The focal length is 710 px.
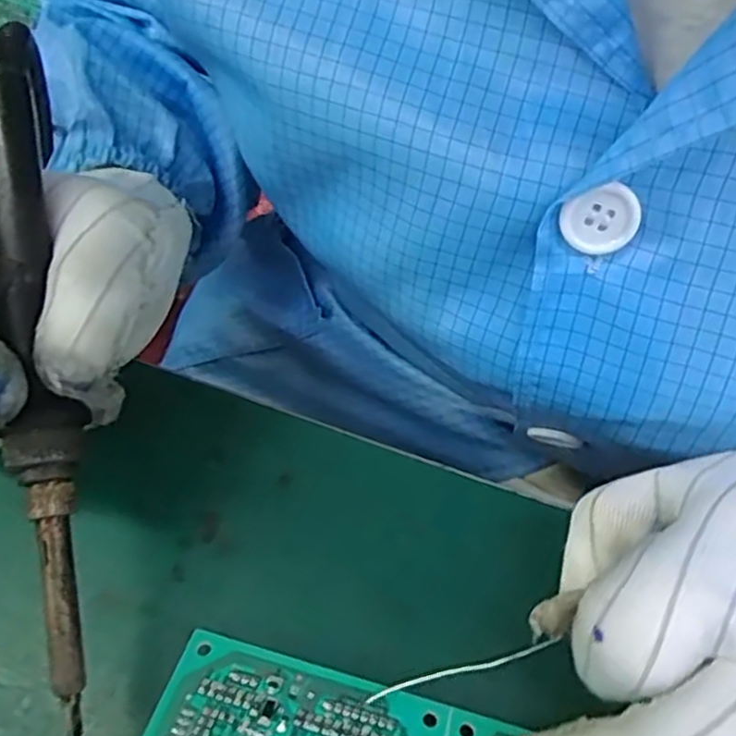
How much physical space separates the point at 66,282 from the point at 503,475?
8.16 inches

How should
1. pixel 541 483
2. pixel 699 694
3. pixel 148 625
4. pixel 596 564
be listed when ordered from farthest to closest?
pixel 541 483 > pixel 148 625 > pixel 596 564 > pixel 699 694

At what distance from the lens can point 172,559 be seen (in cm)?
23.0

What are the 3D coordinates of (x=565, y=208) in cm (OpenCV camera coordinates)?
(5.1, -4.1, 18.3)

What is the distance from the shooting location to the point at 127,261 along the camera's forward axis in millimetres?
194

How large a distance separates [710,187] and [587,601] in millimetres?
101

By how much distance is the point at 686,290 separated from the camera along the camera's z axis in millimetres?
180

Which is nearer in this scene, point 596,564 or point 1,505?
point 596,564

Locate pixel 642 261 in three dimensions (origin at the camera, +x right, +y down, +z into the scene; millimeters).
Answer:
(72, -28, 184)

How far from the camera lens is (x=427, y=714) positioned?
196 millimetres

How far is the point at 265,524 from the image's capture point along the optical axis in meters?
0.233

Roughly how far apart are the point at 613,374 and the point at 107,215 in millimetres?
149

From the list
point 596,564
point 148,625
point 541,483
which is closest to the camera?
point 596,564

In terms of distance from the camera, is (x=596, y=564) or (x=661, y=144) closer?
(x=661, y=144)

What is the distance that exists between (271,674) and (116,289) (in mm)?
114

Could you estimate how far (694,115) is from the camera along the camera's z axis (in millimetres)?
152

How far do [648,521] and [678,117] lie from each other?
10.0 cm

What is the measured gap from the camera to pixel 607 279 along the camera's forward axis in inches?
7.46

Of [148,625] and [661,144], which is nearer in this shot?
[661,144]

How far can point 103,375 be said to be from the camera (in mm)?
187

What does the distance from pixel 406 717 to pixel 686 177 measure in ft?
0.517

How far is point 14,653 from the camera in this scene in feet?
0.711

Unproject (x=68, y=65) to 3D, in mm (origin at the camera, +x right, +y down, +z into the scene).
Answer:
(-116, -117, 274)
